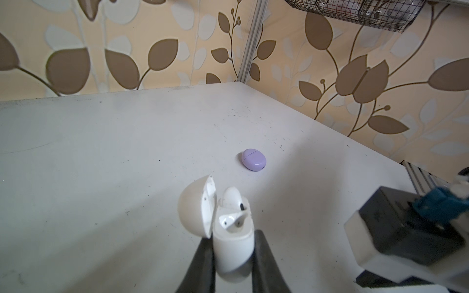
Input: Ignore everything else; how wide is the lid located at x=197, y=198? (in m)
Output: 0.02m
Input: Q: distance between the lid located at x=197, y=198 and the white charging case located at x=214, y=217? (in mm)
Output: 13mm
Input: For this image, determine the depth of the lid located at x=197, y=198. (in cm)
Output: 9cm
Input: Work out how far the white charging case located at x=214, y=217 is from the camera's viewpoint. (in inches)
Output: 3in
